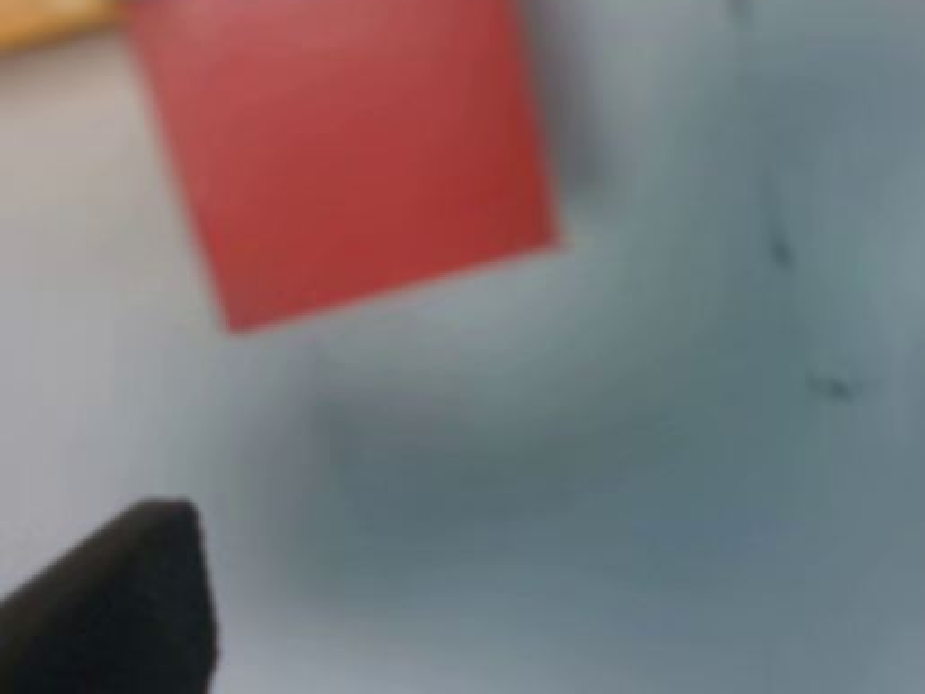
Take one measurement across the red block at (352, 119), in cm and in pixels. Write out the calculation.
True size ≈ 4.2 cm
Edges: (176, 166), (527, 74)
Size in the image = √((527 − 176)² + (166 − 74)²) = 363 px
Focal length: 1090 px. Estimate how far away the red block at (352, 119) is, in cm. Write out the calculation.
Distance = focal length × true size / size in the image = 1090 × 4.2 / 363 = 12.6 cm
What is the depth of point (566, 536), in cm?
16.8
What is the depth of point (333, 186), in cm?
13.1
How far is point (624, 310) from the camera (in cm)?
15.9
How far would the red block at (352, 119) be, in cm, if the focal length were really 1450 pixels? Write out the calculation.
Distance = focal length × true size / size in the image = 1450 × 4.2 / 363 = 16.8 cm
